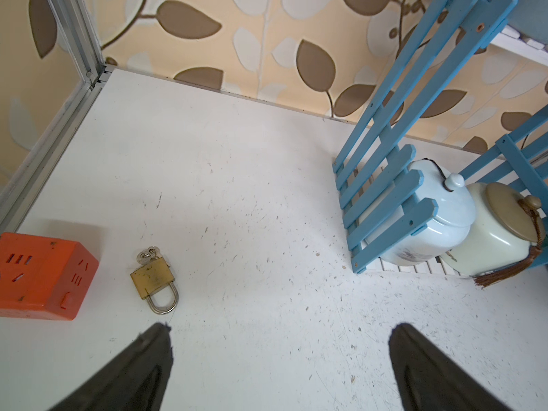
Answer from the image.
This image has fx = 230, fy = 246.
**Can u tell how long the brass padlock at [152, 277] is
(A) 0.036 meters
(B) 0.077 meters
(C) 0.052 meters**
(B)

